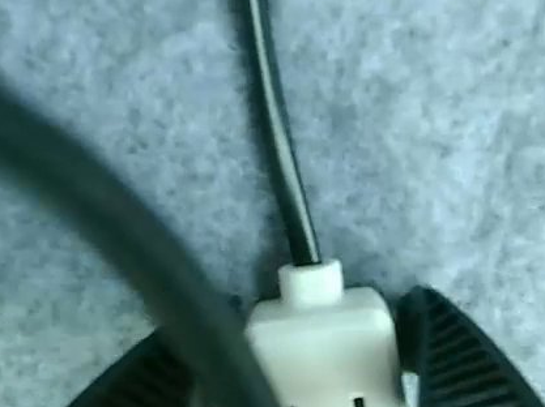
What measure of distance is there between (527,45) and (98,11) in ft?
0.235

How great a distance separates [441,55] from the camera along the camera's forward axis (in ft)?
0.325

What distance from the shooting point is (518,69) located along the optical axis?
0.101 meters

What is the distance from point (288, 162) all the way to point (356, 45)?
23 mm

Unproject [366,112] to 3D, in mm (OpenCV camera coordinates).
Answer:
(16, -16, 101)

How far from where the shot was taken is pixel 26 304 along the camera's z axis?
4.28 inches

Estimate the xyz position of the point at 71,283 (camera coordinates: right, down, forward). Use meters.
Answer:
(-0.036, 0.014, 0.108)

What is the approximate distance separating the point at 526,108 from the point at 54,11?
8.1 cm

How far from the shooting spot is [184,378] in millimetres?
96

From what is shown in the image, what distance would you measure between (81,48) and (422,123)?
5.8 cm

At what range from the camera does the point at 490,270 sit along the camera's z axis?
0.113 metres

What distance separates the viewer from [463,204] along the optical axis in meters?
0.108

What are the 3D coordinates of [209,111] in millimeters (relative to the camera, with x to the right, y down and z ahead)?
(-11, -16, 100)

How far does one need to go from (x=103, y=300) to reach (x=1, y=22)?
0.050 meters

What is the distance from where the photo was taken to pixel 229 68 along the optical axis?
0.098 m

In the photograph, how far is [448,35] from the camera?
9.8 centimetres

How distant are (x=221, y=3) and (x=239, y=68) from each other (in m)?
0.011

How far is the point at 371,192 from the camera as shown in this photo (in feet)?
0.349
